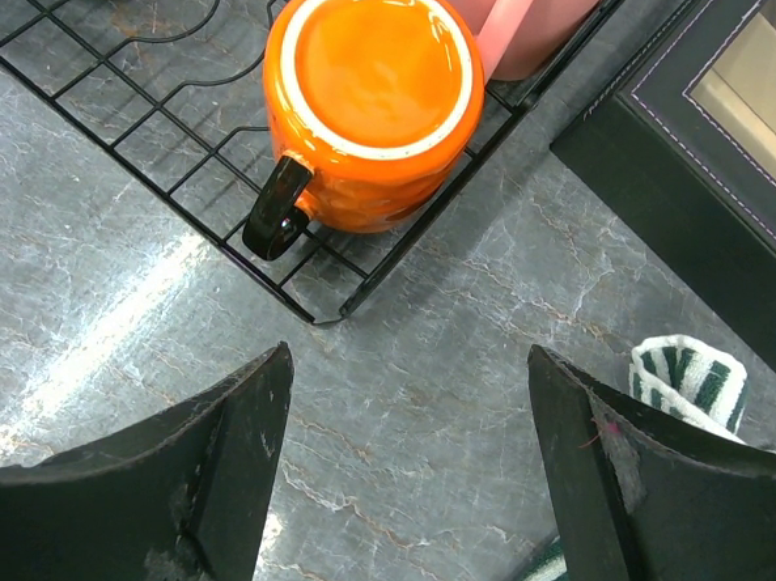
Input: Suppose the lens faces south horizontally: is the pink mug seen at (521, 15) more to the west or east of the image centre?
(A) east (B) west
Output: (B)
Input: If the gripper is at the image centre, which way, right or left, must it move in the image to reach the pink mug seen at (521, 15)?
(A) left (B) right
Output: (B)
